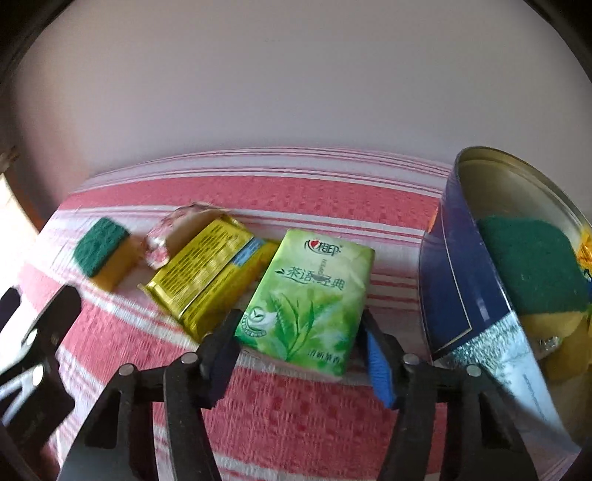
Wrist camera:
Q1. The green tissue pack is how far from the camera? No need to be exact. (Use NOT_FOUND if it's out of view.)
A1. 11 cm

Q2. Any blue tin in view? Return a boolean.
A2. true

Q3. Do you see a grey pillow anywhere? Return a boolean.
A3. false

